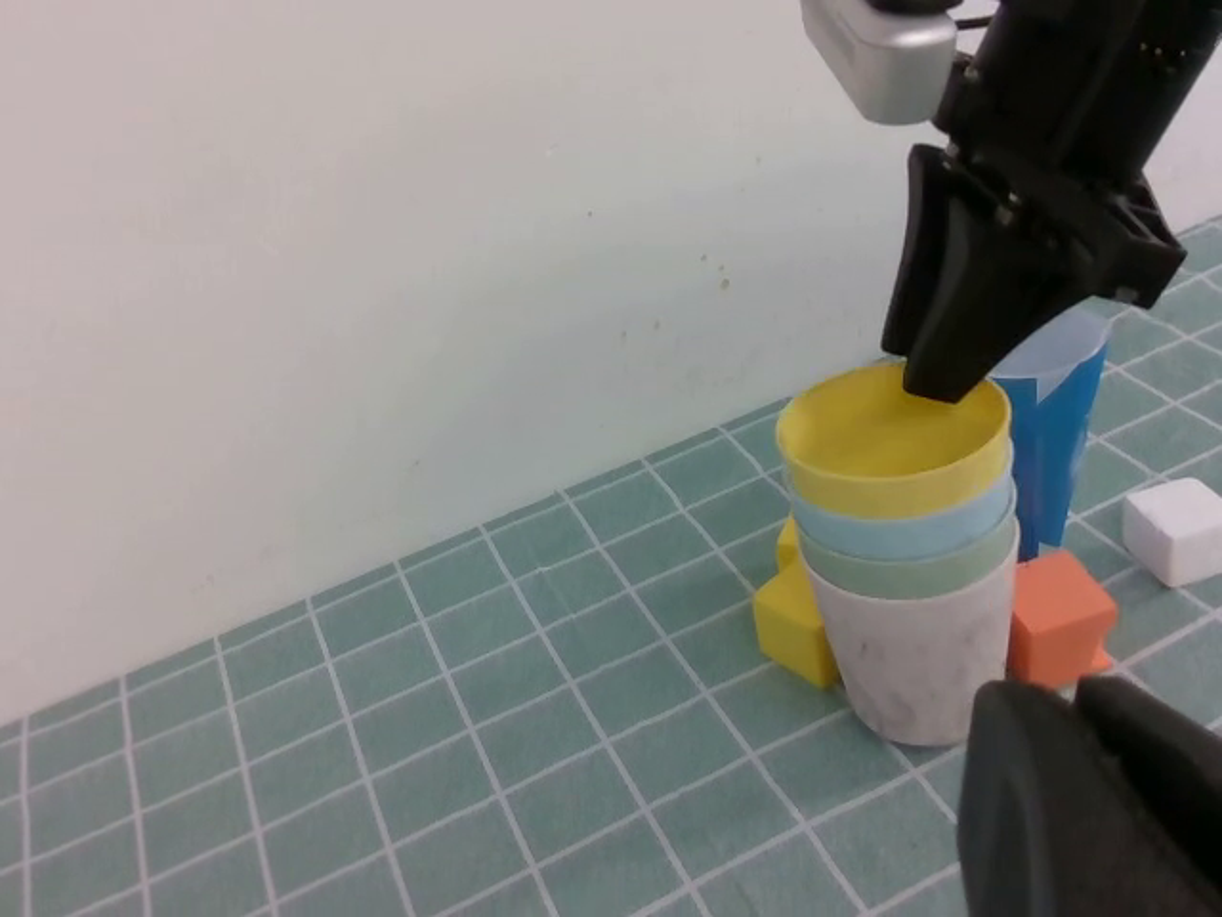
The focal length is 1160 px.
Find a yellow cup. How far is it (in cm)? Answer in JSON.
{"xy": [871, 449], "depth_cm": 44.1}
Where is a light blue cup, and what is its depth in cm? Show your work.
Position in the image: (940, 533)
Endpoints: (800, 529), (1007, 508)
Size in the image = sqrt((1007 - 800)^2 + (529 - 508)^2) = 208 px
Real size ≈ 7.1 cm
Distance from the camera = focal length * real size / size in the image = 1160 * 7.1 / 208 = 39.6 cm
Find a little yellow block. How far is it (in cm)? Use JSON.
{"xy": [783, 554], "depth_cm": 53.0}
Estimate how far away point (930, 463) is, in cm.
43.5
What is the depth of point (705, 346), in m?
0.667
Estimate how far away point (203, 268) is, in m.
0.533
